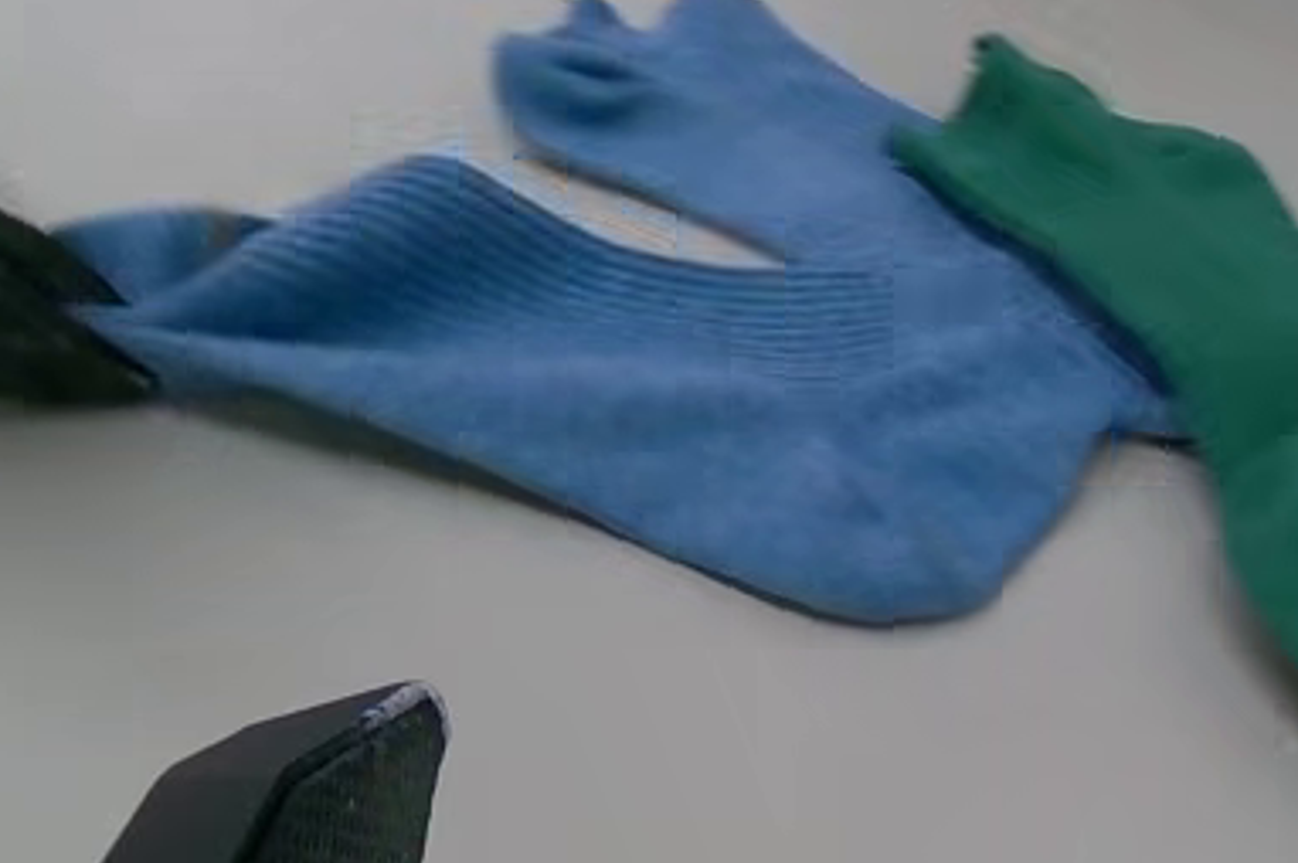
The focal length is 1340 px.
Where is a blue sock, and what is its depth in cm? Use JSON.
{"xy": [857, 443], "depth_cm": 24.4}
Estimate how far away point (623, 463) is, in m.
0.232
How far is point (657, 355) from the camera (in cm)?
25.7
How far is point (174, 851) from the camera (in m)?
0.068
